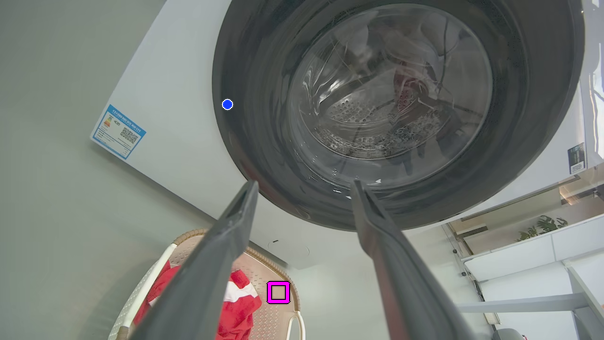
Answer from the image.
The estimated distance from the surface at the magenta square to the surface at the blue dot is 40 cm.
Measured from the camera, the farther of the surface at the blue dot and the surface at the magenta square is the surface at the magenta square.
